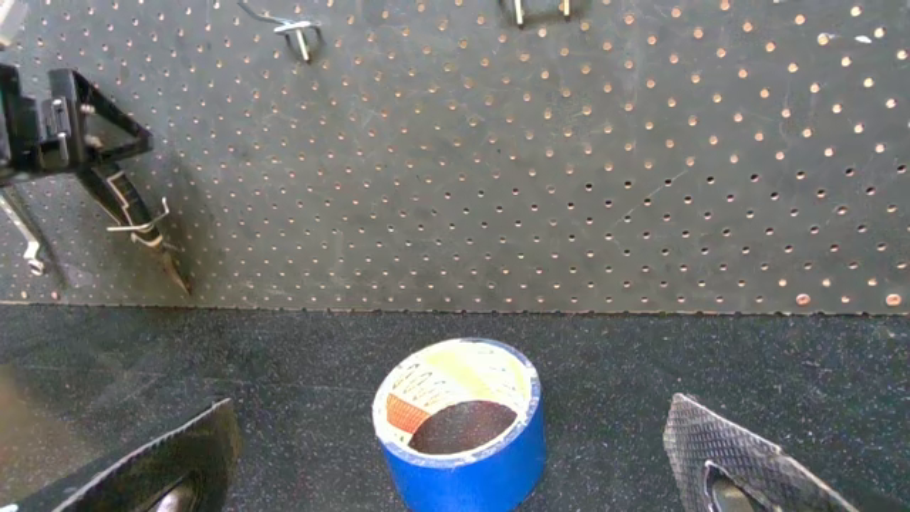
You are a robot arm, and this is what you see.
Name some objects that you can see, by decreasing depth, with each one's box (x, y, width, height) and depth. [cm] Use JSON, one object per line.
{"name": "metal pegboard hook", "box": [237, 0, 84, 64], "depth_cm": 32.5}
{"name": "blue tape roll", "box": [374, 338, 172, 174], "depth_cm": 22.5}

